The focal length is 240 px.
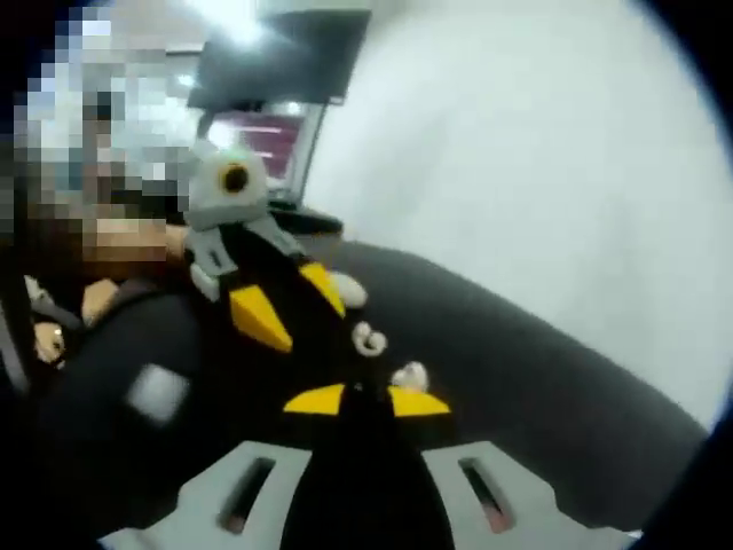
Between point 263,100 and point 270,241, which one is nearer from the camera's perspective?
point 270,241

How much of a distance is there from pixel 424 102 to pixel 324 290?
3.289 ft

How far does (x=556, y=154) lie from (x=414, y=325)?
0.54m

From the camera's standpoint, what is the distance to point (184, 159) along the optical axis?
14.1cm

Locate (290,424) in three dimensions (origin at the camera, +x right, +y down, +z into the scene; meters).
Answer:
(-0.026, 0.051, 0.070)

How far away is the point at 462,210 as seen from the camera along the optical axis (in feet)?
2.22

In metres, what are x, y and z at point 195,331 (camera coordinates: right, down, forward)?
(-0.133, 0.042, 0.150)

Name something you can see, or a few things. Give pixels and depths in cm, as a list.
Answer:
- small white earphones (369, 338): 20.0 cm
- lit screen (266, 135): 60.6 cm

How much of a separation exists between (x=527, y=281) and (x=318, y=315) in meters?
0.52

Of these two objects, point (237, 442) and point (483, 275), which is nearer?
point (237, 442)

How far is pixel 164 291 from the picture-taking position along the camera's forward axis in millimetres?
183

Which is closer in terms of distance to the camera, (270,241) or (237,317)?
(237,317)

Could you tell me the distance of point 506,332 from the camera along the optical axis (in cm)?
30.5

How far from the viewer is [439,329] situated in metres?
0.27

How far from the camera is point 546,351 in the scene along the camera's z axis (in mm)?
264

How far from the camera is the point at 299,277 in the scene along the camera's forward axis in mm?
171

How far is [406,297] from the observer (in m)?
0.35

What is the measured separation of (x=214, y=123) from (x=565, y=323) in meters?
1.17
